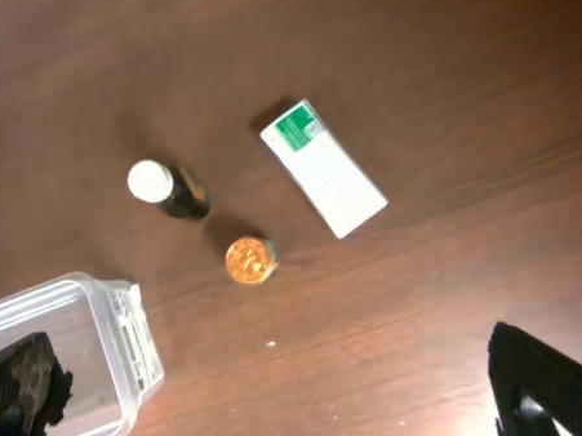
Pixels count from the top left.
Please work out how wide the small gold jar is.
Roughly 47 millimetres
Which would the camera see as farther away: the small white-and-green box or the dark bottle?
The small white-and-green box
